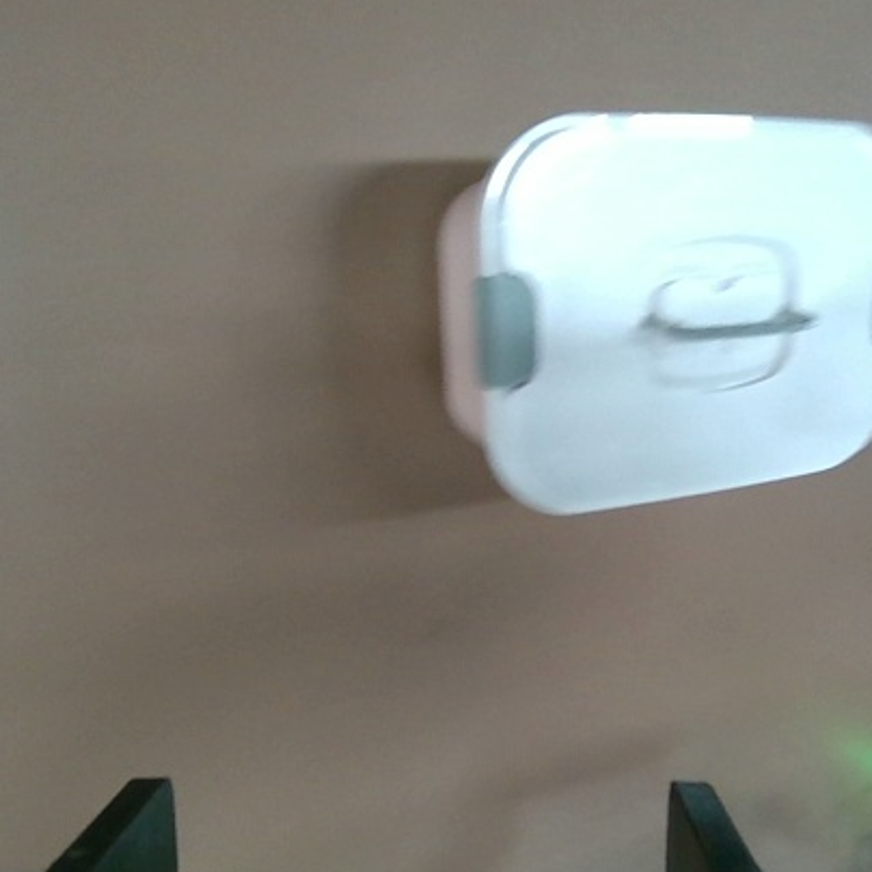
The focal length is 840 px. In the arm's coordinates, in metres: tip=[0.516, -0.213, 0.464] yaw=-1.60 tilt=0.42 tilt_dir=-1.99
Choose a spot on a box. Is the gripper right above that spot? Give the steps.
Box: at (680, 309)
Spot straight below the gripper: (198, 456)
Error right in the picture ≈ 0.288 m
Error up in the picture ≈ 0.093 m
Picture right, in the arm's axes = (cos(yaw), sin(yaw)) = (cos(-1.60), sin(-1.60)) = (-0.029, -1.000)
Picture up, in the arm's axes = (-sin(yaw), cos(yaw)) = (1.000, -0.029)
Move = error right × picture right + error up × picture up = 0.288 × (-0.029, -1.000) + 0.093 × (1.000, -0.029) = (0.085, -0.291) m
New position = tip + move = (0.516, -0.213) + (0.085, -0.291) = (0.601, -0.504) m
Distance to move = √(0.085² + (-0.291)²) = 0.303 m
Lined up (within 0.02 m)? 0.303 ≥ 0.02, so no
